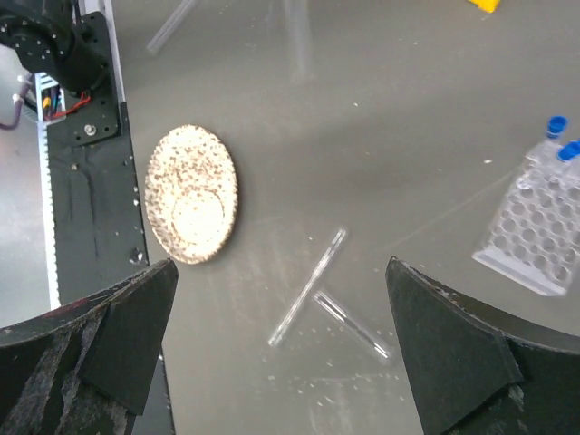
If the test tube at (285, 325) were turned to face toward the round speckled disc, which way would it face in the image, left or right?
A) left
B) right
A)
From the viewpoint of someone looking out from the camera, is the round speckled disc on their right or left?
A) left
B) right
A)
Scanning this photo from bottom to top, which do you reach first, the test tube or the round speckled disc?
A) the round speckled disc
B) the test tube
B)
